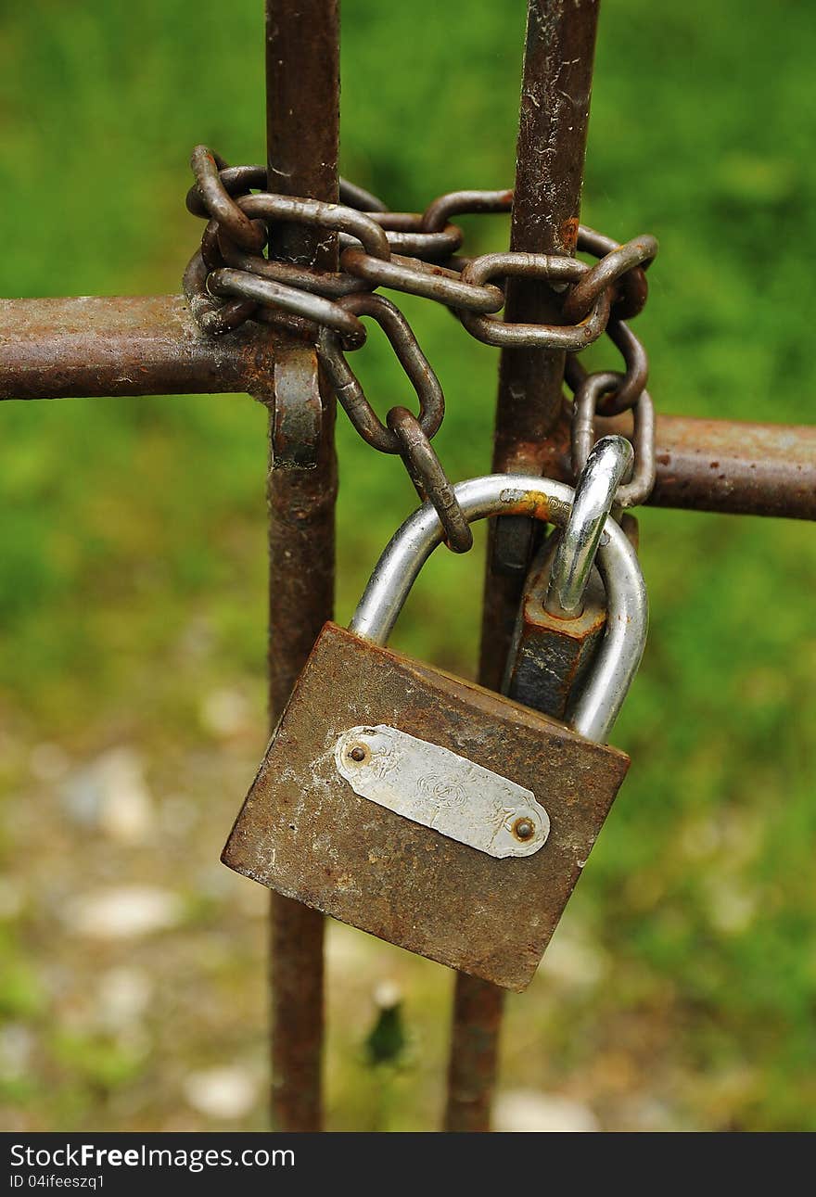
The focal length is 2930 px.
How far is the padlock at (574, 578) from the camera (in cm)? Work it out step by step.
Edge pixels: (608, 435), (548, 717)
Actual size ≈ 6.8 cm
Apparent size = sqrt((608 - 548)^2 + (717 - 435)^2) = 288 px
Depth = focal length * actual size / apparent size = 2930 * 6.8 / 288 = 69.2 cm
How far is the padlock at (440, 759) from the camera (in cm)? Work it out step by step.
Edge pixels: (570, 486), (368, 935)
Actual size ≈ 11.6 cm
Apparent size = sqrt((570 - 368)^2 + (935 - 486)^2) = 492 px
Depth = focal length * actual size / apparent size = 2930 * 11.6 / 492 = 69.1 cm
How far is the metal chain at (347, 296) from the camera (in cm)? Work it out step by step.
Edge pixels: (185, 269), (648, 269)
Actual size ≈ 10.5 cm
Apparent size = 648 - 185 = 463 px
Depth = focal length * actual size / apparent size = 2930 * 10.5 / 463 = 66.4 cm
